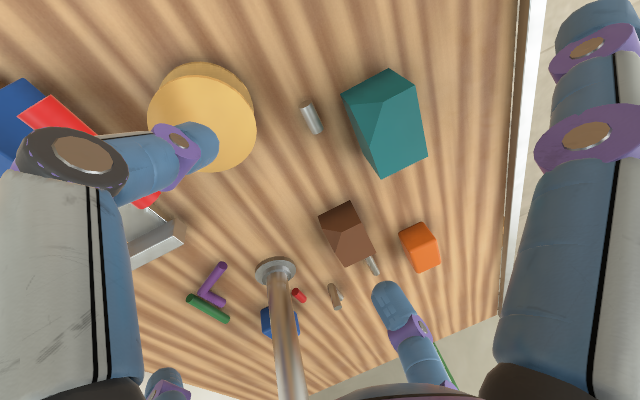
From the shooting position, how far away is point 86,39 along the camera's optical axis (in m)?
0.23

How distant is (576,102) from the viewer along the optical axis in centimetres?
7.5

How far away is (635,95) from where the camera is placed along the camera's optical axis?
0.07 m

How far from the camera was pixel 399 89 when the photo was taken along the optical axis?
271 millimetres

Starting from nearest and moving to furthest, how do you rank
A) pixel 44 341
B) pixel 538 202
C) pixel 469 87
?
pixel 44 341 → pixel 538 202 → pixel 469 87

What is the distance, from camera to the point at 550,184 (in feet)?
0.21

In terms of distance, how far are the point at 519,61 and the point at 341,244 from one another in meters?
0.32

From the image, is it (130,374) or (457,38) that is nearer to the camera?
(130,374)

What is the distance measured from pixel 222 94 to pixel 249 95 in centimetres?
5.3

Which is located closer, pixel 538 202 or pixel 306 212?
pixel 538 202

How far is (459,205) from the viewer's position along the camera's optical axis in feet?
1.61

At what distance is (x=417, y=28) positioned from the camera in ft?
0.95

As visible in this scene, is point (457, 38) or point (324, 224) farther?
point (324, 224)

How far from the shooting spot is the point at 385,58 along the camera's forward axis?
0.991ft

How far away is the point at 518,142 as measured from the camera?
0.41 metres

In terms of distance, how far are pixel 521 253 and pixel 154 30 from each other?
0.30 metres

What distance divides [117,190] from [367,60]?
0.29 m

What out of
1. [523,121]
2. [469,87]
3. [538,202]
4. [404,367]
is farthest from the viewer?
[523,121]

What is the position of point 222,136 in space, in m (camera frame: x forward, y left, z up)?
(0.252, 0.087, 0.057)

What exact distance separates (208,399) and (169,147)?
134.6 cm

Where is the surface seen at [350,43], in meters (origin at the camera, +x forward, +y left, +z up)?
(0.284, -0.031, 0.158)

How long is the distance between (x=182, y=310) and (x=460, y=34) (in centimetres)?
57.4

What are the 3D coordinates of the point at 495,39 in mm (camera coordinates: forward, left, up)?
(318, -198, 181)
